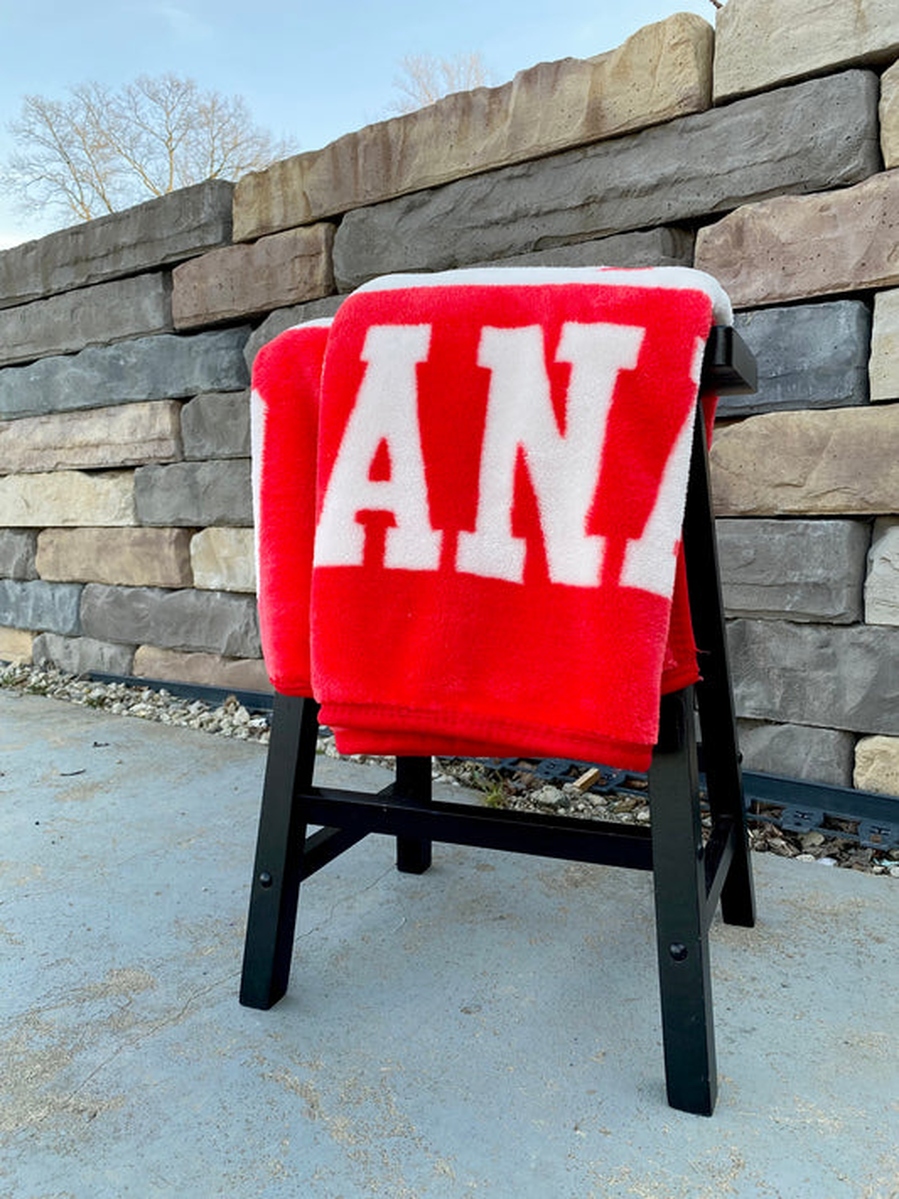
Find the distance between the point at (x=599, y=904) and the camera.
approximately 1434 millimeters
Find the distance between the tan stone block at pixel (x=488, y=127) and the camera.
approximately 1853 millimeters
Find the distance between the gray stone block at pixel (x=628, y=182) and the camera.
approximately 1734 millimeters
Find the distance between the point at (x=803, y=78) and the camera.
approximately 1589 millimeters
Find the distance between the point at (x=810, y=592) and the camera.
approximately 1636 millimeters
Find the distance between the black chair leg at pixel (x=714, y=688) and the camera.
approximately 1330 millimeters
